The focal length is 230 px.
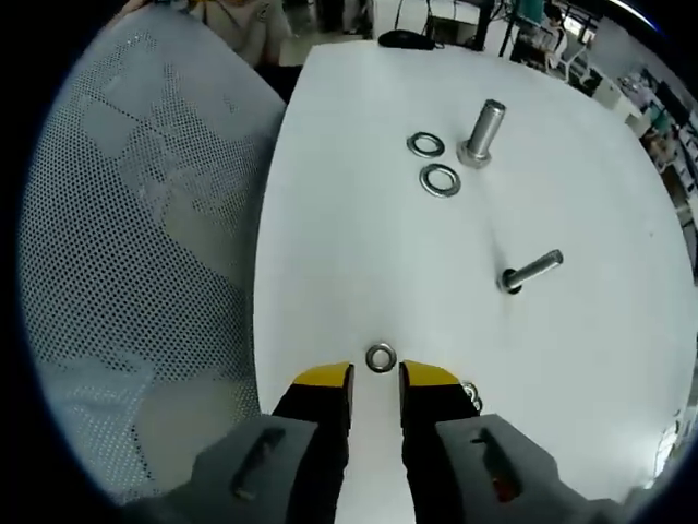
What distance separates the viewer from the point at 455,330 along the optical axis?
14.6 cm

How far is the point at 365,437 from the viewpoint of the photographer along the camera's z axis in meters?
0.123

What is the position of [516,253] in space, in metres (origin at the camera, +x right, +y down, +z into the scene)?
(0.124, -0.007, 0.162)

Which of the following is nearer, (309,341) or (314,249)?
(309,341)

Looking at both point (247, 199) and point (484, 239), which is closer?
point (484, 239)

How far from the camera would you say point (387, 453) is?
11.9 cm

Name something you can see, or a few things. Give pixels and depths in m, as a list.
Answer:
- small silver washer [380, 357]: 0.142 m
- threaded stud [482, 131]: 0.150 m

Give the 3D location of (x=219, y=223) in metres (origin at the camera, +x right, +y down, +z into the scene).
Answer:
(-0.130, -0.034, 0.172)

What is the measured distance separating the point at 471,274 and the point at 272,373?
16.1 centimetres

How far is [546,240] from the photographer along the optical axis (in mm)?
165

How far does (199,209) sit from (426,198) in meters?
0.192

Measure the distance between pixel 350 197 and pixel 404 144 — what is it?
8.0cm

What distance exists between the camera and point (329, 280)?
0.160 m

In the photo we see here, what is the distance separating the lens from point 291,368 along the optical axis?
140 mm

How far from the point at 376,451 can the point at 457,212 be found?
0.192 m

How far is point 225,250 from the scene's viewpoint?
0.572 feet

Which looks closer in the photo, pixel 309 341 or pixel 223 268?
pixel 309 341

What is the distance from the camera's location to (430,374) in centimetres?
9.1
